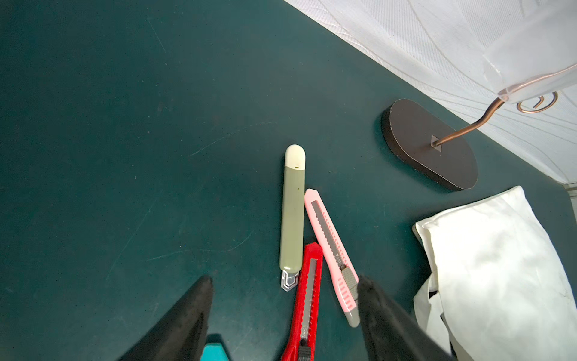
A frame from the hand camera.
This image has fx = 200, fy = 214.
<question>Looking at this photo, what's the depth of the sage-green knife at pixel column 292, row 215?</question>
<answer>Roughly 243 mm</answer>
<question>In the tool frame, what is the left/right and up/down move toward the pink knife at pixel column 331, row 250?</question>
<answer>57 mm to the right, then 102 mm down</answer>
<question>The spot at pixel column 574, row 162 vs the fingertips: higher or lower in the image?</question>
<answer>Higher</answer>
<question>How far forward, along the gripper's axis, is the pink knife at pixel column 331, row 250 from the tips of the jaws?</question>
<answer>Roughly 123 mm</answer>
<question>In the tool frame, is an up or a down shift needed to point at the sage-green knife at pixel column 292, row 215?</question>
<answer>Down</answer>
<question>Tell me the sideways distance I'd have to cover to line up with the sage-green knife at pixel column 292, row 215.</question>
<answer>8 mm to the right</answer>
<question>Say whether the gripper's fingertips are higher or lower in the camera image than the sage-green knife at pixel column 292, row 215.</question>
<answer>Lower</answer>
